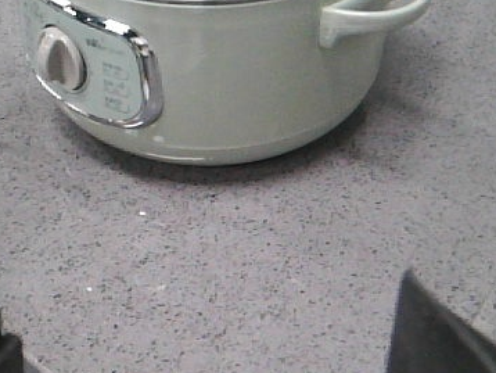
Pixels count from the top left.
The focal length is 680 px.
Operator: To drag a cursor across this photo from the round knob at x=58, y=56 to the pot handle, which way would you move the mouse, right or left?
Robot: right
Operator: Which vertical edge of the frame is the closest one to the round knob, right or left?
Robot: left
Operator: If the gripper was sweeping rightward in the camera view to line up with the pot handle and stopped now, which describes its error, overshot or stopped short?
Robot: stopped short
